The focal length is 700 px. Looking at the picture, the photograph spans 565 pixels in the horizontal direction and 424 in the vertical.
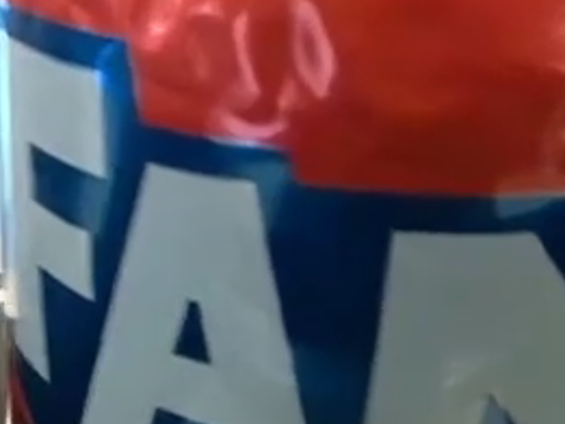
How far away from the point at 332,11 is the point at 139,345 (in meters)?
0.033

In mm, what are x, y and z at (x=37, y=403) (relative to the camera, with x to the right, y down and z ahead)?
(-26, 21, 72)

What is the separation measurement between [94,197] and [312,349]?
0.88 inches

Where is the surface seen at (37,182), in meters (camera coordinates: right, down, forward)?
(-0.023, -0.003, 0.062)

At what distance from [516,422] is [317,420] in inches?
0.68

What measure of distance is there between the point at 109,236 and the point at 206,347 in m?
0.013

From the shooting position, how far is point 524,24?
51 mm

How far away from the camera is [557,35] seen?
0.168 feet

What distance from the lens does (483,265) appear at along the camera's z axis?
0.056m

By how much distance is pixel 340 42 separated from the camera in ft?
0.166

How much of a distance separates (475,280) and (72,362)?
38 millimetres

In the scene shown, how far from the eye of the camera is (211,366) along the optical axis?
0.200 feet

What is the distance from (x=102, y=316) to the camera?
6.2 centimetres

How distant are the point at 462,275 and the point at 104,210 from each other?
0.029 m

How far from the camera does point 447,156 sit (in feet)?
0.171

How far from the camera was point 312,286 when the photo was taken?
0.056m

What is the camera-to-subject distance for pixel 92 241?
0.197 feet

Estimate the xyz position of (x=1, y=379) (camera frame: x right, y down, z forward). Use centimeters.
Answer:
(-3.9, 2.4, 9.3)
